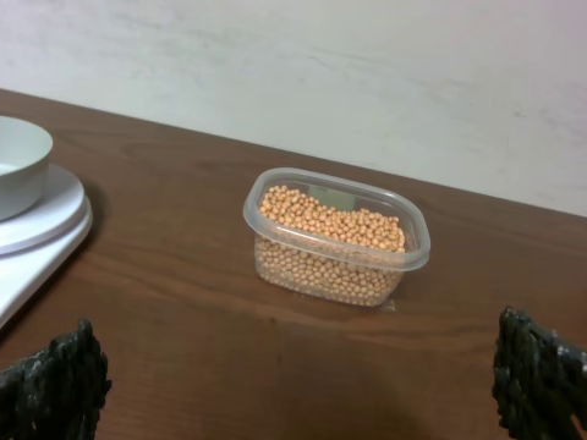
**Give me the range from the camera to the spot at pixel (64, 320). Report lengths in centimetres.**
28.9 cm

**Identify whichever of the spot at pixel (241, 128) and the spot at pixel (324, 227) lies farther from the camera.**
The spot at pixel (241, 128)

**What's the depth of the spot at pixel (58, 146) in this frame? Report lengths in centimetres.**
50.2 cm

**What's the camera depth reading for the spot at pixel (40, 69)? Report lengths in centimetres.**
58.4 cm

